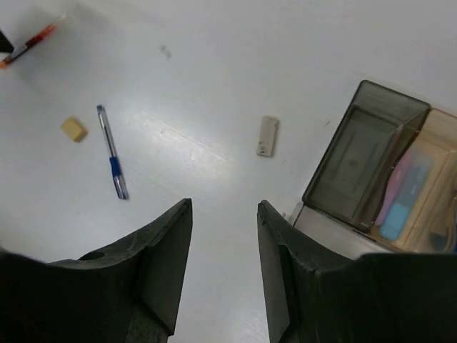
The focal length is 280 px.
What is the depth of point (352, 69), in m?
0.39
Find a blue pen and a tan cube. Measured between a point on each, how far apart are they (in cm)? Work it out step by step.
Blue pen: at (119, 182), depth ≈ 40.7 cm
Tan cube: at (72, 128), depth ≈ 41.8 cm
Gap in the image plane ≈ 11.1 cm
Depth gap = 41.8 − 40.7 = 1.1 cm
Straight-line distance = √(gap in the image plane² + depth gap²) = √(11.1² + 1.1²) = 11.2 cm
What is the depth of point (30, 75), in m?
0.45
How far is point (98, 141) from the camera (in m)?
0.42
